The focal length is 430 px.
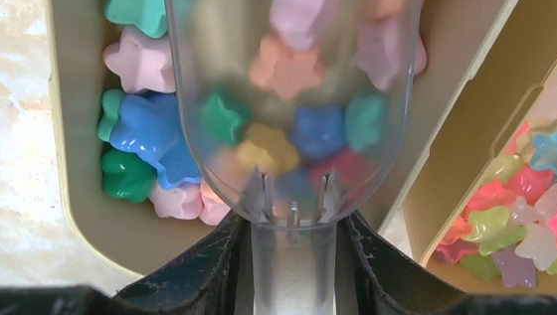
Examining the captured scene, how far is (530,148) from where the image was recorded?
0.526 feet

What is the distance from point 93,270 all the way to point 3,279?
0.050m

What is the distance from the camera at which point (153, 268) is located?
0.164m

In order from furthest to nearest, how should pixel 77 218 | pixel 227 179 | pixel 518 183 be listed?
pixel 518 183, pixel 77 218, pixel 227 179

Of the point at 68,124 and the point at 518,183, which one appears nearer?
the point at 68,124

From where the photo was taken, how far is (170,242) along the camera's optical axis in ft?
0.564

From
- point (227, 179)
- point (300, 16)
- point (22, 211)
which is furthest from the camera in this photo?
point (22, 211)

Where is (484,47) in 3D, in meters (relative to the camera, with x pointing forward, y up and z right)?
(0.103, 0.028, 0.052)

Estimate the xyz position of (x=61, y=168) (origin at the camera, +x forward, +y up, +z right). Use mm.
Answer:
(135, -3, -66)

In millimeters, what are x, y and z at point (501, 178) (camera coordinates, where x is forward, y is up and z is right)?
(167, -8, 90)

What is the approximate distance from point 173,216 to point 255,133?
0.259 feet

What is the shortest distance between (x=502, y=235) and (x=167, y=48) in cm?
15.1

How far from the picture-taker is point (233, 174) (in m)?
0.116

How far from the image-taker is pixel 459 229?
168mm

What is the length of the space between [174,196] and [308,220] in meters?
0.069

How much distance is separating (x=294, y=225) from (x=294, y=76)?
0.137 ft

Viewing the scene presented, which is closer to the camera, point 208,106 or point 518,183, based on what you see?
point 208,106

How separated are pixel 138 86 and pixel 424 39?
88 mm

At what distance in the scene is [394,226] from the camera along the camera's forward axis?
0.675 feet

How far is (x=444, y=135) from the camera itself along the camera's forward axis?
0.144 m

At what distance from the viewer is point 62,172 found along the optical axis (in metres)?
0.136

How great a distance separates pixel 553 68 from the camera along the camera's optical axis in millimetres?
100

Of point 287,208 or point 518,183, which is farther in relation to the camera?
point 518,183
